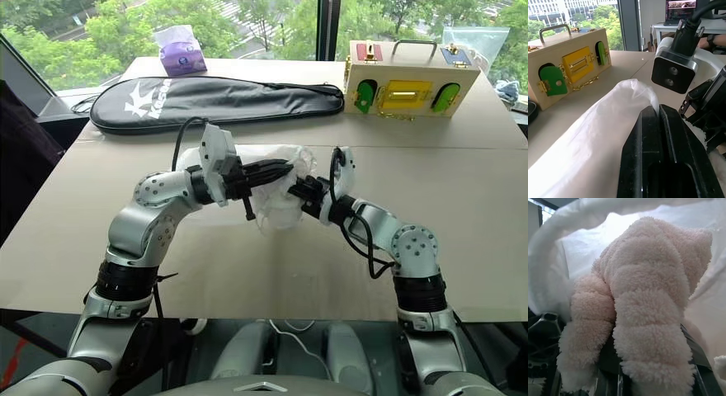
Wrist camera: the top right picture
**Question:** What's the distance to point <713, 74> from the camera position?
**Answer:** 13.8 centimetres

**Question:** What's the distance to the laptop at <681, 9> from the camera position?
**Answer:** 103.6 centimetres

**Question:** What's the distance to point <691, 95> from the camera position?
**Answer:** 12.8 centimetres

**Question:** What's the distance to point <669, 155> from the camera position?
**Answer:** 5.9 centimetres

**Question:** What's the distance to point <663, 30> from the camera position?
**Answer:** 104.4 centimetres

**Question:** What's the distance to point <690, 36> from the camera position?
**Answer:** 11.9 centimetres

